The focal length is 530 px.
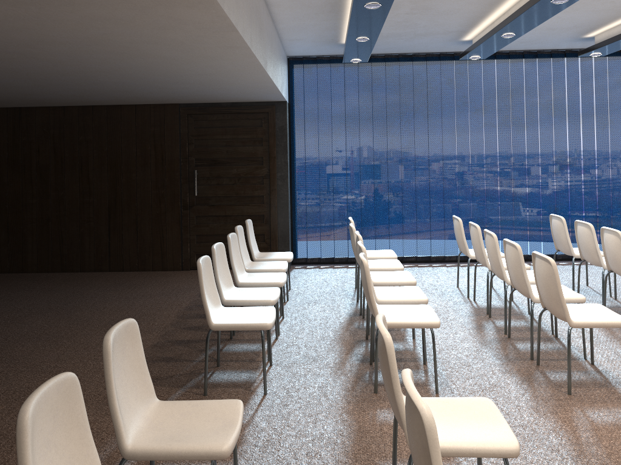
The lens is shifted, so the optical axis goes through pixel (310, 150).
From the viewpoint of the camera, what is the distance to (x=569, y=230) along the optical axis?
26.3 feet

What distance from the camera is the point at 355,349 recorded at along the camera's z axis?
446 cm

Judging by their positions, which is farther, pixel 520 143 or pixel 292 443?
pixel 520 143

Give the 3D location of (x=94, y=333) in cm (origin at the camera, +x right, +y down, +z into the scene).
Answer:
(-204, 173, 502)

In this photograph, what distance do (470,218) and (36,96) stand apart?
20.4 ft

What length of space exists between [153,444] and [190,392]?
1644 millimetres

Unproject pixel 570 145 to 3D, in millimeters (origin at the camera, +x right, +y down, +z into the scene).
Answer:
(3836, -82, 7846)

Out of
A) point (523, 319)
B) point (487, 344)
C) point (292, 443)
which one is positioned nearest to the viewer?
point (292, 443)

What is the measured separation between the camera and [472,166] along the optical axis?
7.90m

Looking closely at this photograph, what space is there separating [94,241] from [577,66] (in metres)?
7.59

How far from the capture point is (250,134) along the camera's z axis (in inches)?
307

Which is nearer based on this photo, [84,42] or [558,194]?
[84,42]

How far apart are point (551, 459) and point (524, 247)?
214 inches

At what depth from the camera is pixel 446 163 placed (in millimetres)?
7909

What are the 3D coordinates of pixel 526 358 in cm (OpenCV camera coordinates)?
(170, 164, 419)

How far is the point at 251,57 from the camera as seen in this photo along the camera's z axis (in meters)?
4.40

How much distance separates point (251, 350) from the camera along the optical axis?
14.7 feet

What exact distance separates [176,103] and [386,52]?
318 centimetres

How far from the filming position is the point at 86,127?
785 cm

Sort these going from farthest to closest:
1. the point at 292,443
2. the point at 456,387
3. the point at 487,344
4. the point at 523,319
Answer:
the point at 523,319 → the point at 487,344 → the point at 456,387 → the point at 292,443

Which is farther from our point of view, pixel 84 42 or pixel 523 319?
pixel 523 319

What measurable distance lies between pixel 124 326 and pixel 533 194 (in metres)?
6.88

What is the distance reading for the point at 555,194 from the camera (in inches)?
316
